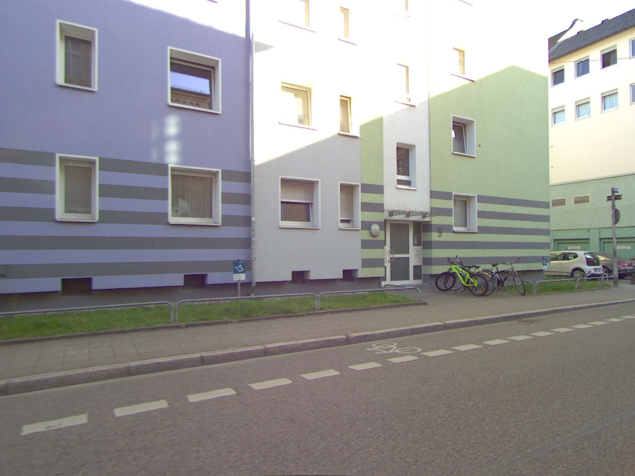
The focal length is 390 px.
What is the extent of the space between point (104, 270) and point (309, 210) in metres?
5.63

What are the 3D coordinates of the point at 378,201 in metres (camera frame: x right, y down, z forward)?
(1.93, -1.11, 12.47)

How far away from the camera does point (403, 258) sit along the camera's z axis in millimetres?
13607

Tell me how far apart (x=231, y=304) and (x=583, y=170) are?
29.7 meters

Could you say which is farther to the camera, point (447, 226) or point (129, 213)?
point (447, 226)

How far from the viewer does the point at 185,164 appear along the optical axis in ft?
31.0

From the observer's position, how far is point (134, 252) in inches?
349

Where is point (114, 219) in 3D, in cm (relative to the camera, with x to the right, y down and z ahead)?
(-452, -40, 865)

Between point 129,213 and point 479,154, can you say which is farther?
point 479,154

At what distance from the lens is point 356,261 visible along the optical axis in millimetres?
11967

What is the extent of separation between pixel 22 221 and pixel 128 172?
2244 millimetres

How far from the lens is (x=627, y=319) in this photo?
8.46 meters

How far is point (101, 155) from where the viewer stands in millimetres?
8499

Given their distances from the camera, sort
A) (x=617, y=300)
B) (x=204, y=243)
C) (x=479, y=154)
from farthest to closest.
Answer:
1. (x=479, y=154)
2. (x=617, y=300)
3. (x=204, y=243)

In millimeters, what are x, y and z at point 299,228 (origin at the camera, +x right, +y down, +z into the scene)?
(-528, -258, 10996)

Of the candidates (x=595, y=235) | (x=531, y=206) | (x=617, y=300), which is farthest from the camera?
(x=595, y=235)

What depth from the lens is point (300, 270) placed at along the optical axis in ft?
37.1

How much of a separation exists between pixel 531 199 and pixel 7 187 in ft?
58.0

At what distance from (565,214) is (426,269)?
21768 millimetres

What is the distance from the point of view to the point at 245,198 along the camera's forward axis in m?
10.2

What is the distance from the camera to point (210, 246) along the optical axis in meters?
9.72

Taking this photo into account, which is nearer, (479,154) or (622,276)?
(479,154)

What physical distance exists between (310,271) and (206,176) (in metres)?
3.78
